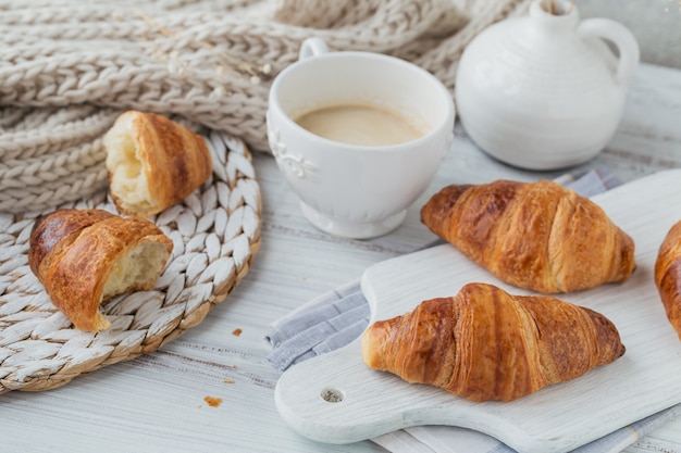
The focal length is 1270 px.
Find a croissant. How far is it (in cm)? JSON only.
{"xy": [492, 342], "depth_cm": 60.8}
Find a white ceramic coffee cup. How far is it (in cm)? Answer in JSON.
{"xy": [358, 168], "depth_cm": 68.2}
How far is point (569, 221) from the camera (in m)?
0.673
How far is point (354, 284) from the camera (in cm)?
69.3
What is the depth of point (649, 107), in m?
0.873
